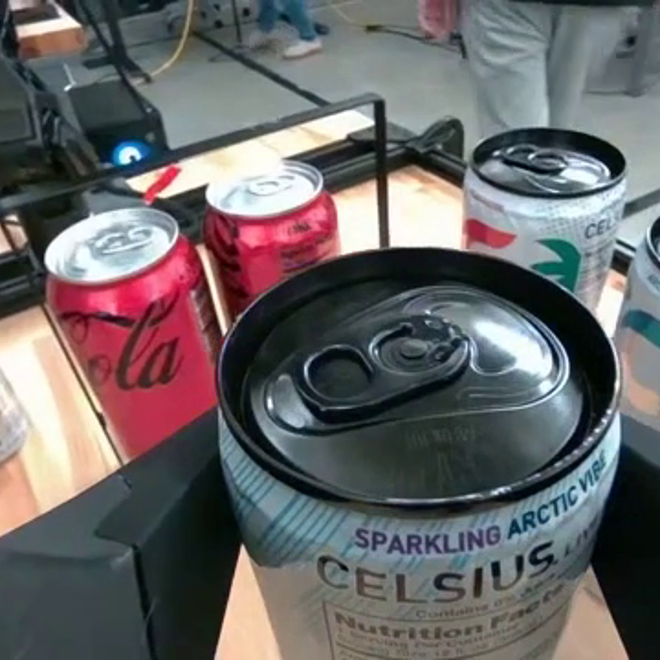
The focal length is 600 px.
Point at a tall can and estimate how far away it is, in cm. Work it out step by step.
Location: (422, 369)
Edges: (222, 454), (616, 454)
Size in pixels = 616 − 222 = 394 px
Real size ≈ 5.1 cm
Depth = focal length × real size ÷ size in pixels = 600 × 5.1 ÷ 394 = 7.8 cm
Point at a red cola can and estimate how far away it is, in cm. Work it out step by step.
Location: (129, 283)
Edges: (75, 354), (206, 290)
Size in pixels = √((206 − 75)² + (354 − 290)²) = 146 px
Real size ≈ 5.9 cm
Depth = focal length × real size ÷ size in pixels = 600 × 5.9 ÷ 146 = 24.2 cm
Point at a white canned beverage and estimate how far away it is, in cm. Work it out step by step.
Location: (547, 173)
Edges: (464, 190), (617, 228)
Size in pixels = √((617 − 464)² + (228 − 190)²) = 158 px
Real size ≈ 5.4 cm
Depth = focal length × real size ÷ size in pixels = 600 × 5.4 ÷ 158 = 20.5 cm
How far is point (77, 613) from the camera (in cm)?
5.0
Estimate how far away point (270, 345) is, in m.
0.089
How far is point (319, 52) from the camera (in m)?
3.974
